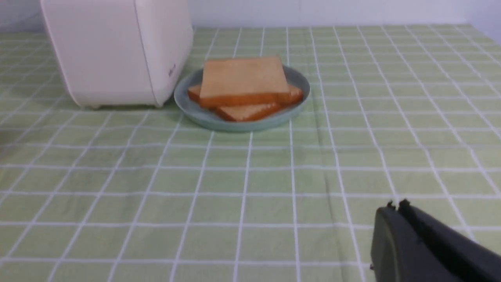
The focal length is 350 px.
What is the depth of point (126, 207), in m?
0.338
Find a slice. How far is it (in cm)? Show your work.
Location: (242, 81)
Endpoints: (201, 84), (285, 79)
Apparent size = sqrt((285 - 201)^2 + (84 - 79)^2) = 84 px
Physical size ≈ 11.5 cm
Distance = focal length * physical size / apparent size = 350 * 11.5 / 84 = 47.9 cm
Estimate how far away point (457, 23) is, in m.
0.764
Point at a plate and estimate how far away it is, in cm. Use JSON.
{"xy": [202, 116], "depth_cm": 46.7}
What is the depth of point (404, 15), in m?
0.757
